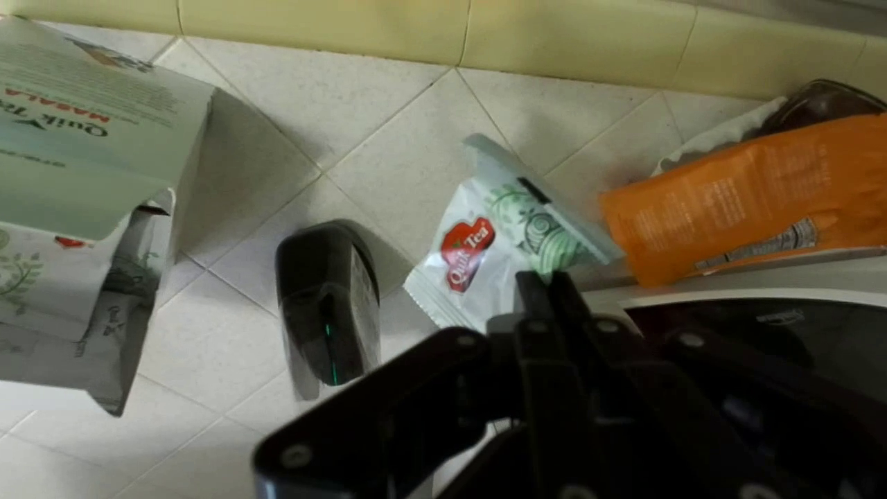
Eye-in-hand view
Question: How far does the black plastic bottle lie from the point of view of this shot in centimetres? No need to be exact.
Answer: 29 cm.

